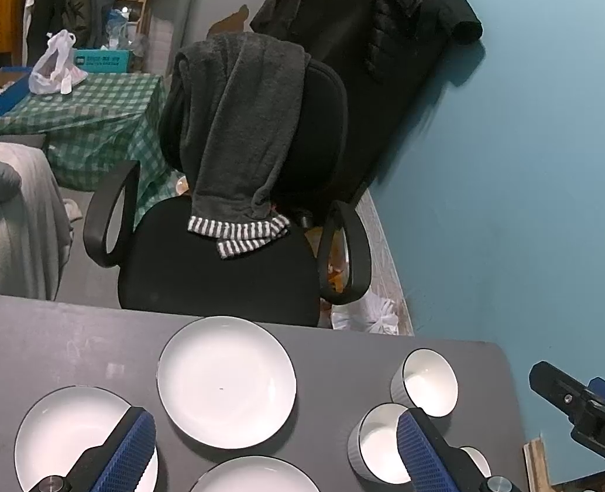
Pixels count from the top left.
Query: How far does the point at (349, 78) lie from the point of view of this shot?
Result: Measured from the camera, the point at (349, 78) is 97.6 centimetres away.
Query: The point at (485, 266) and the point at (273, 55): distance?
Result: The distance of the point at (485, 266) from the point at (273, 55) is about 67.7 centimetres.
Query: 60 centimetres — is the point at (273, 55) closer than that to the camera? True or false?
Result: false
